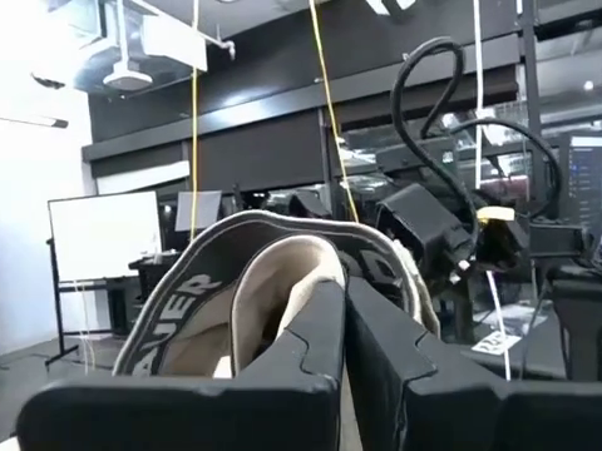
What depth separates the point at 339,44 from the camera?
3535mm

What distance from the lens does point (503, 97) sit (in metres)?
3.33

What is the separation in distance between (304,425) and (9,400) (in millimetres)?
4397

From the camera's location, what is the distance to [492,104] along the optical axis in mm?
3370

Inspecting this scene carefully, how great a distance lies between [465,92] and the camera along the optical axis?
3.29 metres

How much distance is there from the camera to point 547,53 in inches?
132.57

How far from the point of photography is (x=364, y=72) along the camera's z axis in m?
3.47

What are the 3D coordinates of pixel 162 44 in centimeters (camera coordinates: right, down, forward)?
(-110.8, -144.6, 322.1)

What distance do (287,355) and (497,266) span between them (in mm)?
362

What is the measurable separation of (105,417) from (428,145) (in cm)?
34.7

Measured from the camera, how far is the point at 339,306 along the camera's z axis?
3.43 inches

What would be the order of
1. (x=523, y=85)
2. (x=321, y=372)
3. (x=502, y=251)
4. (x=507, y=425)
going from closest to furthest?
(x=507, y=425) < (x=321, y=372) < (x=502, y=251) < (x=523, y=85)

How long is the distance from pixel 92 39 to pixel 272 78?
151.8cm

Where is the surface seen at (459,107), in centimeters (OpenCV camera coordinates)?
(129.4, -96.7, 332.6)

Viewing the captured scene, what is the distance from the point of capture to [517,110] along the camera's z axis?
3306 mm

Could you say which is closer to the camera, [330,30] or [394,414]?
[394,414]

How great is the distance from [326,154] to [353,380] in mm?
3601

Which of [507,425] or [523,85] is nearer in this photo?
[507,425]

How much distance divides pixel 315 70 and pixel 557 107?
2.06 meters

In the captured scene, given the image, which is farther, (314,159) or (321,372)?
(314,159)

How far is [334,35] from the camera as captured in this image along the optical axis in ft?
11.62

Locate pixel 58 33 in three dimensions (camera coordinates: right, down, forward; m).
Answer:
(-1.822, -1.444, 3.004)

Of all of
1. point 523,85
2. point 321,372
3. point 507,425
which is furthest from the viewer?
point 523,85
